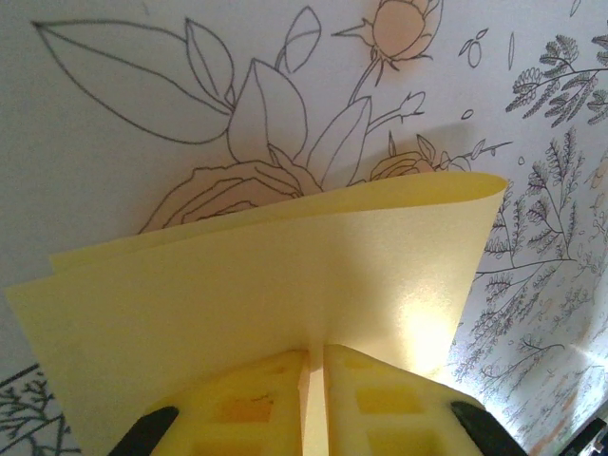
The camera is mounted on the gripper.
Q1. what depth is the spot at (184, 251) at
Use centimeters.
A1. Approx. 6.2 centimeters.

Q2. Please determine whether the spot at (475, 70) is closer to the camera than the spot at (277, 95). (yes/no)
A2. No.

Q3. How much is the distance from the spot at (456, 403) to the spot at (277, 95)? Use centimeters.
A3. Approx. 6.1 centimeters.

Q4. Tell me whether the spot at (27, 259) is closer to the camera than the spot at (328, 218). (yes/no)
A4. Yes.

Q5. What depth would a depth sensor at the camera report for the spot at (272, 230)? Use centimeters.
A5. Approx. 6.9 centimeters.

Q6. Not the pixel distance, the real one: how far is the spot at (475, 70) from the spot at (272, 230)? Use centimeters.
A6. Approx. 6.2 centimeters.

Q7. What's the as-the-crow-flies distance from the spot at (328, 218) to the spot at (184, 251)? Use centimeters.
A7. Approx. 2.8 centimeters.

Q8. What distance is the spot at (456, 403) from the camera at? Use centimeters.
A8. Approx. 6.3 centimeters.

